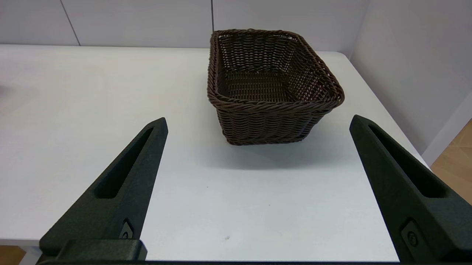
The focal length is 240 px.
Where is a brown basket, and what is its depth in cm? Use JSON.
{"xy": [274, 91], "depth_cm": 51.6}
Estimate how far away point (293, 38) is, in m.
0.519
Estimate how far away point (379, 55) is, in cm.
56.6
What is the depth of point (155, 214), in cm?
29.4
